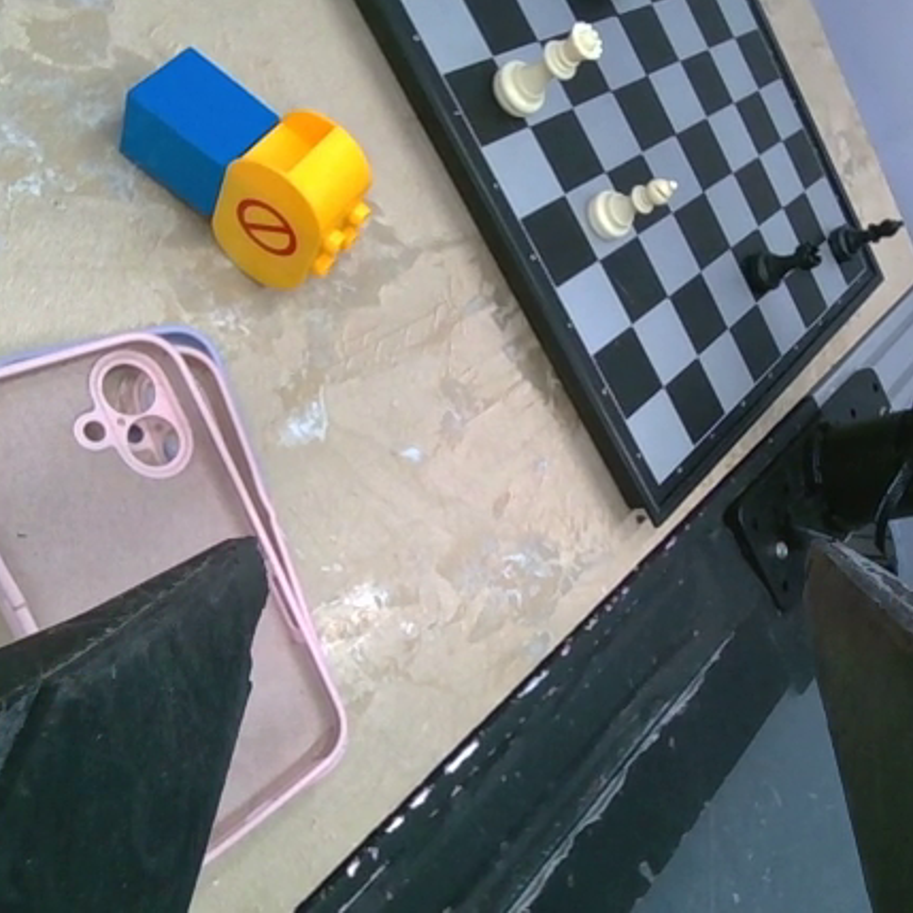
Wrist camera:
### left or right of the jaws: the pink case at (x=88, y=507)
Use a full sentence.
Compared with the jaws, the pink case is off to the left.

### How far ahead, along the approach direction, is the pink case from the gripper fingers? [centimeters] Use a full sentence.
Only counting the approach direction, the pink case is forward of the fingertip plane by 8.1 cm.

